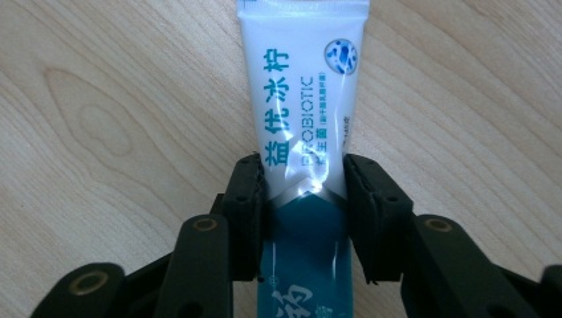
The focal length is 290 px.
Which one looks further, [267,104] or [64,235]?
[64,235]

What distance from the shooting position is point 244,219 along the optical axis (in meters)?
0.070

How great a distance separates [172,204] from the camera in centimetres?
11.2

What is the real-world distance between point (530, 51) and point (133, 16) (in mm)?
152

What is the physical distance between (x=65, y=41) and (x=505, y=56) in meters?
0.168

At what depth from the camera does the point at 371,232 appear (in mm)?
72

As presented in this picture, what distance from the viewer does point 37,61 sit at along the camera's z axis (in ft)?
0.359

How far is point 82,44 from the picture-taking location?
0.109 m

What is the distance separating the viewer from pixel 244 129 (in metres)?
0.110

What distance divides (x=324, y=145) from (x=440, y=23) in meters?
0.073

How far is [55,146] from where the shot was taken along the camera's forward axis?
0.111 meters

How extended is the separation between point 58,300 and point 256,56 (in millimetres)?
81

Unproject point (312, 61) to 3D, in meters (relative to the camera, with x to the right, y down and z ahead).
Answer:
(0.011, -0.032, 0.094)

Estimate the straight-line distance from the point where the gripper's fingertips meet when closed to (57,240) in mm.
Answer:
100

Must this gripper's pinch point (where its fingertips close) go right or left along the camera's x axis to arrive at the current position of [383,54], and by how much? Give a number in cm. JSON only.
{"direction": "right", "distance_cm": 3.0}

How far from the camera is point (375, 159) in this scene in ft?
0.363

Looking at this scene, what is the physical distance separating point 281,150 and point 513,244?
0.103 metres

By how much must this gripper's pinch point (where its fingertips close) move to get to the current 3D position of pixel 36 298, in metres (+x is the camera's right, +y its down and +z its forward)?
(-0.106, 0.047, 0.001)

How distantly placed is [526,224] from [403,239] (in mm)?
78

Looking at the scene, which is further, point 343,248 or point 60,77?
point 60,77

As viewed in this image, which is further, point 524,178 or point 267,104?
point 524,178

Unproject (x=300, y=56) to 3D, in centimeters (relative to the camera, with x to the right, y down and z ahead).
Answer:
(0.7, -3.4, 9.4)

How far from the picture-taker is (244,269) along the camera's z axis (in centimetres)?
7.4

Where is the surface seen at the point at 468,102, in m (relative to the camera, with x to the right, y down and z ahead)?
(0.072, -0.022, 0.109)

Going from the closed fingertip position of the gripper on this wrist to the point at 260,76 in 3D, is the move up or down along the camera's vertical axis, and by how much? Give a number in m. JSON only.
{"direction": "up", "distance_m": 0.036}
